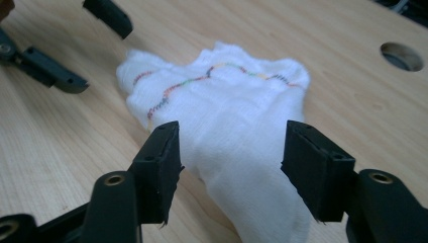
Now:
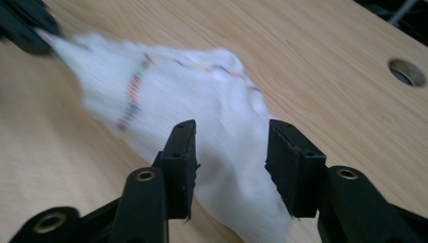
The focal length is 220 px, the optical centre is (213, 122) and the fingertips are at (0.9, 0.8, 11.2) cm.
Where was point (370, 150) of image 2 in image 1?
[359, 141]
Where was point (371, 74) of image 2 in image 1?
[362, 61]
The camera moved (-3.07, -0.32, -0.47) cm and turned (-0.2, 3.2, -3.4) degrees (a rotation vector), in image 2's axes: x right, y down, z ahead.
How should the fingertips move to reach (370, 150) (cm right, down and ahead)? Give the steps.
In image 1: (359, 141)
Lens distortion: small
Corrected for the turn = (359, 141) rotated by (0.2, -3.2, 3.4) degrees = (341, 148)
Shift in x = 341 - 370 = -29 px
Pixels from centre = 341 - 213 = 128 px
Depth = (focal length * move right - pixels from centre * move ahead) / shift = (220 * (-3.07) - 128 * (-0.47)) / (-29) = (-675.4 - (-60.16)) / (-29) = -615.24 / (-29) = 21.2 cm
Right of the camera ~ 15.4 cm
Down from the camera ~ 2.7 cm
Offset = (right, down, depth) - fingertips = (15.4, 2.7, 21.2) - (0.9, 0.8, 11.2) = (14.5, 1.9, 10.0) cm
Between the fingers? no
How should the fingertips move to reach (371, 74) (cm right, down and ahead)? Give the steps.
In image 1: (362, 61)
Lens distortion: small
Corrected for the turn = (362, 61) rotated by (0.2, -3.2, 3.4) degrees = (348, 71)
Shift in x = 348 - 371 = -23 px
Pixels from centre = 348 - 213 = 135 px
Depth = (focal length * move right - pixels from centre * move ahead) / shift = (220 * (-3.07) - 135 * (-0.47)) / (-23) = (-675.4 - (-63.45)) / (-23) = -611.95 / (-23) = 26.6 cm
Right of the camera ~ 19.5 cm
Down from the camera ~ -5.8 cm
Offset = (right, down, depth) - fingertips = (19.5, -5.8, 26.6) - (0.9, 0.8, 11.2) = (18.6, -6.6, 15.4) cm
Between the fingers? no
